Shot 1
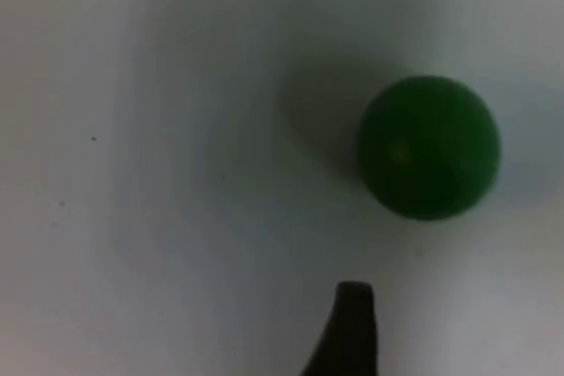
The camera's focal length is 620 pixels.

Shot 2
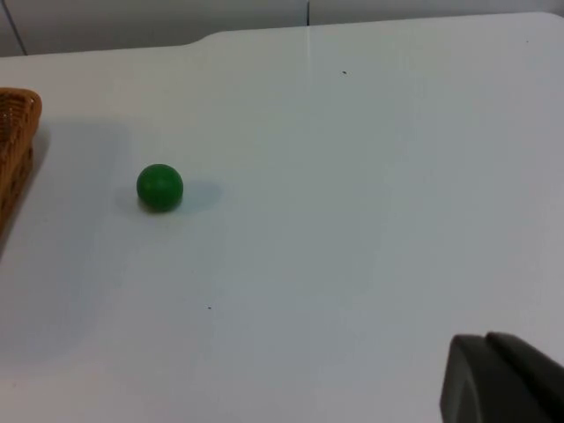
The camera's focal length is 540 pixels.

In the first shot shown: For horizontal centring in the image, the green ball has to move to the left.
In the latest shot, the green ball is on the left.
